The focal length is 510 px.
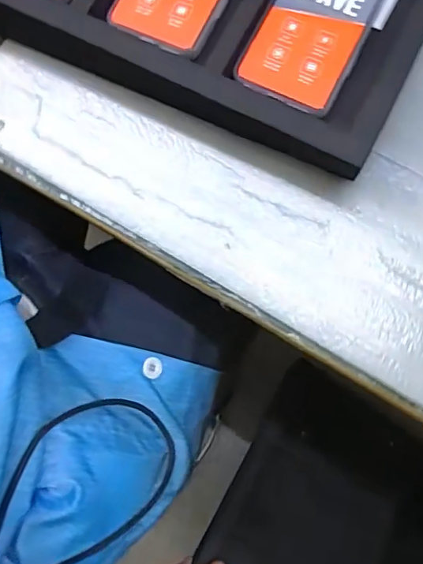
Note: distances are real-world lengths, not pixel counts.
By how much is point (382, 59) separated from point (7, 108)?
0.319 metres

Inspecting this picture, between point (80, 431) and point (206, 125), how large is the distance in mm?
266

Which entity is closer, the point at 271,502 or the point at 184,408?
the point at 184,408

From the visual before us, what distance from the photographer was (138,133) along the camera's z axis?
42.8 cm

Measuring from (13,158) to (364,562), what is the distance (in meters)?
0.631

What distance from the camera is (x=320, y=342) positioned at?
1.247 ft

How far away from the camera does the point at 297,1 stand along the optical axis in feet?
1.198

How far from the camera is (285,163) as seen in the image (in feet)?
1.324

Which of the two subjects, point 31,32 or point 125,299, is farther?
point 125,299

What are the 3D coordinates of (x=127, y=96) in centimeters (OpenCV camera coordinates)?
(-7.0, -16.3, 43.2)

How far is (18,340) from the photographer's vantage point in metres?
0.358

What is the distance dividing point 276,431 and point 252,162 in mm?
438

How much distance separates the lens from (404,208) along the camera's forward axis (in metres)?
0.384

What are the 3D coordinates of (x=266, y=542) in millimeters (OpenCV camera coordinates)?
(75, 326, 678)

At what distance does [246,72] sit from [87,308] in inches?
10.43

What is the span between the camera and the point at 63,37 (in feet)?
1.271

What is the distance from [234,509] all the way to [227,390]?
0.628ft

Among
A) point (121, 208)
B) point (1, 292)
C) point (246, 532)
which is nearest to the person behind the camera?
point (1, 292)

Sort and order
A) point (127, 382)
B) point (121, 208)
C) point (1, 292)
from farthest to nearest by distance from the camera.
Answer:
point (127, 382)
point (121, 208)
point (1, 292)

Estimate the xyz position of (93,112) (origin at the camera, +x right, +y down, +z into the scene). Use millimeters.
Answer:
(-99, -149, 436)

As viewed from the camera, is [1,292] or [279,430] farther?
[279,430]

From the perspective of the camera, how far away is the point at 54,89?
0.445m

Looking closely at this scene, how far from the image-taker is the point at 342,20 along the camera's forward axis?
0.355 meters
